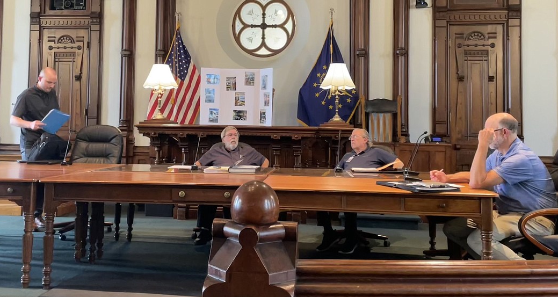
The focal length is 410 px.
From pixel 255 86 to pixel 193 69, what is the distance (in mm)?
997

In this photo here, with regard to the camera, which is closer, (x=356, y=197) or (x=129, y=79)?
(x=356, y=197)

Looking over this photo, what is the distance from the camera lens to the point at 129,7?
5.90m

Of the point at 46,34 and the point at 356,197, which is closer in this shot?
the point at 356,197

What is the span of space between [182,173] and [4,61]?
4.83 m

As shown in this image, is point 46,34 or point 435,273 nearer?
point 435,273

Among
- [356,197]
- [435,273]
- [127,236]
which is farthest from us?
[127,236]

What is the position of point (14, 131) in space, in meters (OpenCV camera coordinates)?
(-3.85, -0.24, 5.98)

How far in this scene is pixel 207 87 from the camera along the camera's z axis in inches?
214

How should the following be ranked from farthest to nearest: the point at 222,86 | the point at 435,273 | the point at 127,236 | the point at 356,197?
the point at 222,86 > the point at 127,236 > the point at 356,197 > the point at 435,273

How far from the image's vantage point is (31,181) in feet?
7.48

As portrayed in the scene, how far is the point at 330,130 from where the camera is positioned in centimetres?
452

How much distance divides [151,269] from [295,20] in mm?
4357

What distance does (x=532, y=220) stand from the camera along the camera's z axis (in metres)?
2.16

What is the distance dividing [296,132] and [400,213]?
101 inches

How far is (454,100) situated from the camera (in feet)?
18.4

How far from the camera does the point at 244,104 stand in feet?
18.0

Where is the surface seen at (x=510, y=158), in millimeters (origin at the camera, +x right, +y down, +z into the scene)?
(1241, 55, 2228)

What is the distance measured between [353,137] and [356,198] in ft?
5.35

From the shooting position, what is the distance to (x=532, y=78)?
546 centimetres

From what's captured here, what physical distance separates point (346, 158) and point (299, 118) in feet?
6.89

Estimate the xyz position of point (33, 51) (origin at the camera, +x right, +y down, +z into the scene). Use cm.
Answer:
(-356, -140, 598)

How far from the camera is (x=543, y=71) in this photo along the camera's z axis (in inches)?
214
